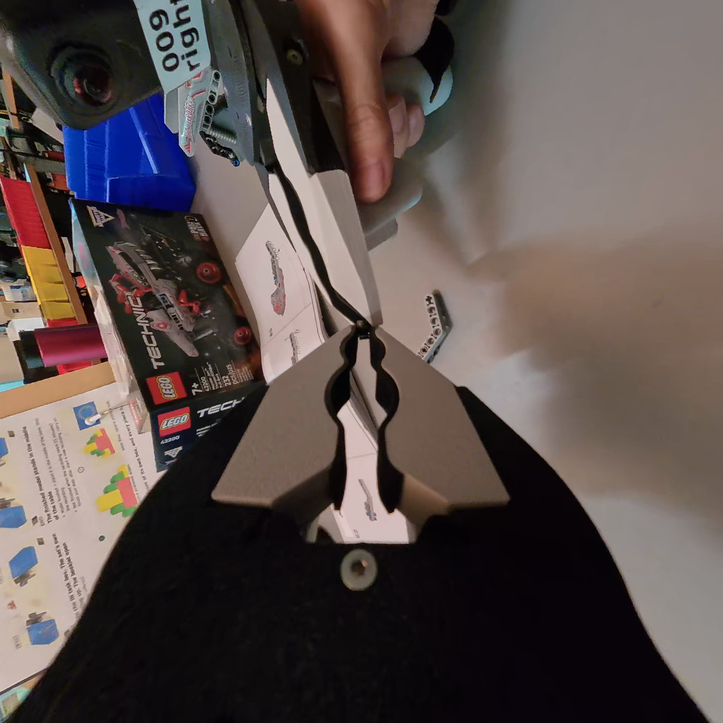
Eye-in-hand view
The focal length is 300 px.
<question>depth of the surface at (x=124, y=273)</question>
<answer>The camera is 33.8 centimeters from the surface at (x=124, y=273).</answer>
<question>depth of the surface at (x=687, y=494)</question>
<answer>The camera is 14.8 centimeters from the surface at (x=687, y=494).</answer>
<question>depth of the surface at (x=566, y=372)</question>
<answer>The camera is 17.3 centimeters from the surface at (x=566, y=372).</answer>
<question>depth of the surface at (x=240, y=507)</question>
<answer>The camera is 6.4 centimeters from the surface at (x=240, y=507).</answer>
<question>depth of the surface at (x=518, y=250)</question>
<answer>The camera is 17.6 centimeters from the surface at (x=518, y=250).</answer>
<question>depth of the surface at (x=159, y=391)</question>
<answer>The camera is 31.4 centimeters from the surface at (x=159, y=391).</answer>
